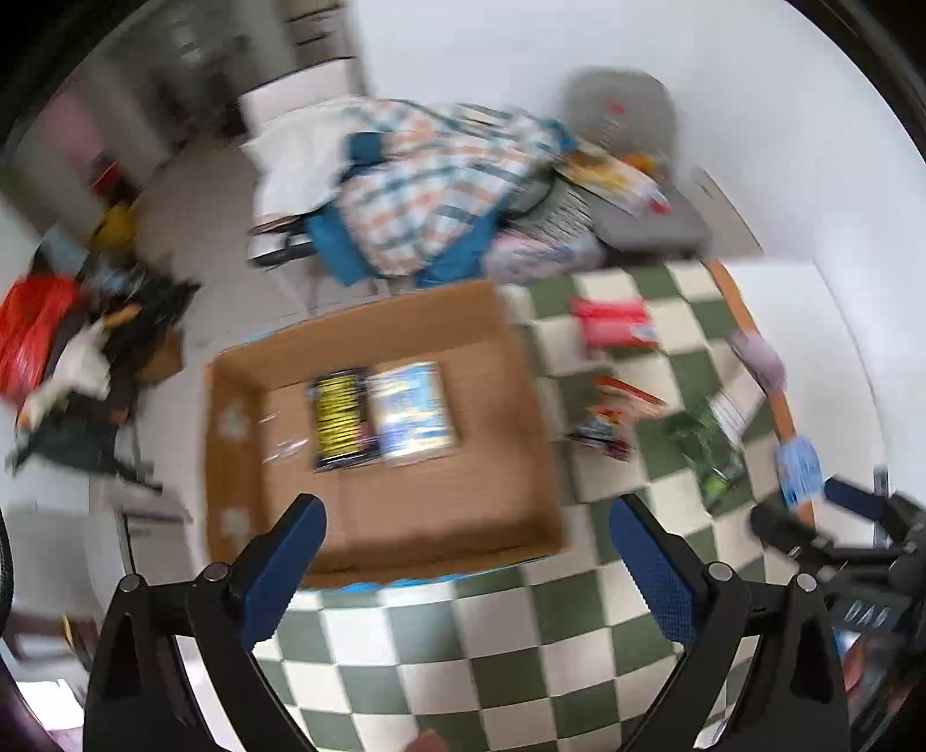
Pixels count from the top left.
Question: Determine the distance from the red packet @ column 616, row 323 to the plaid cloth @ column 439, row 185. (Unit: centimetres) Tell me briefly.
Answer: Just about 60.2 centimetres.

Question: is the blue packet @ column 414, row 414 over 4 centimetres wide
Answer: Yes.

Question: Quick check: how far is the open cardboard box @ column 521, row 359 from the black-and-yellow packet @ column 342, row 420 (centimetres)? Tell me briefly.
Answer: approx 20.2 centimetres

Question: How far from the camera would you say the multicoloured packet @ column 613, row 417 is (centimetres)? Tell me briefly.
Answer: Estimated at 33.0 centimetres.

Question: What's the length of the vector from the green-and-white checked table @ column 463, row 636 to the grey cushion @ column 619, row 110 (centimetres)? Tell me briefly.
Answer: 124.5 centimetres or so.

